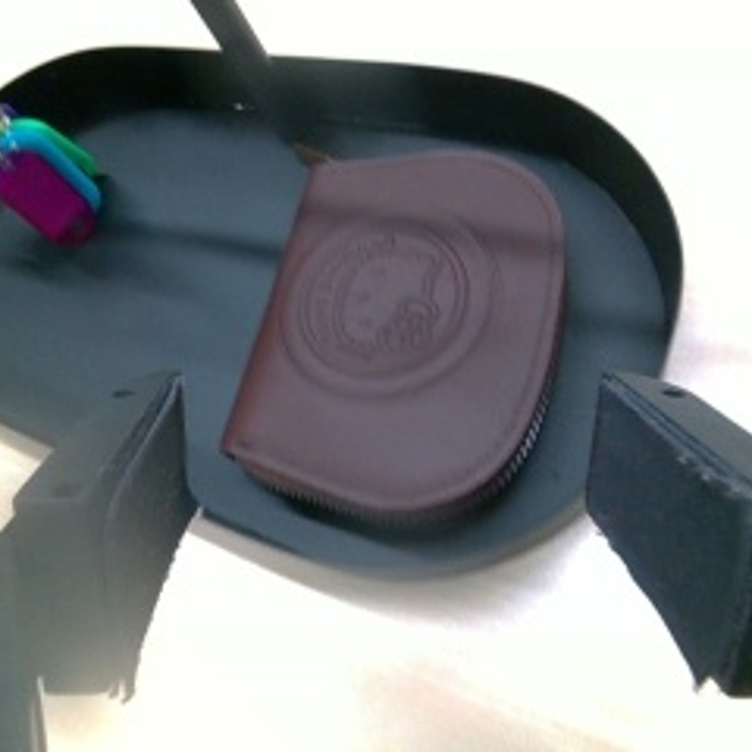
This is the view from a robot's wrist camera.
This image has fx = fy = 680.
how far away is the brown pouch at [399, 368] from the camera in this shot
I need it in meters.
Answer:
About 0.183 m.
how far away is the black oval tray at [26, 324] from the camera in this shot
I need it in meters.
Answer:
About 0.270 m.
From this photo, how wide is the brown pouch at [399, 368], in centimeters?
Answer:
About 8.4 cm.
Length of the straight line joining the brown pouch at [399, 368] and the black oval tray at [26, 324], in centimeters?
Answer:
About 16.5 cm.
